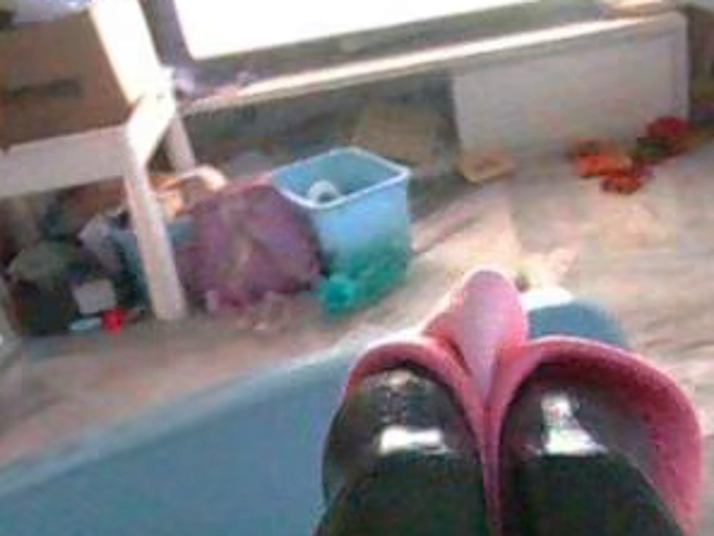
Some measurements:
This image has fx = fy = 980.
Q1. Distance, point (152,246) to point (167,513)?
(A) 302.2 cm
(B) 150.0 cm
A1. B

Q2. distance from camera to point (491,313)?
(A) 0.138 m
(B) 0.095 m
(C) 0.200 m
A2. B

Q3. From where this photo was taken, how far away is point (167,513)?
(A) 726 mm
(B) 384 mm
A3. B

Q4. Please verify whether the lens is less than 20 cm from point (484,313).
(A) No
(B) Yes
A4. B

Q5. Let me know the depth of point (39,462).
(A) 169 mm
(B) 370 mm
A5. B

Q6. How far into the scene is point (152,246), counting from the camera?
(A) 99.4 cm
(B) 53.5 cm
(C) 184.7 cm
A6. C

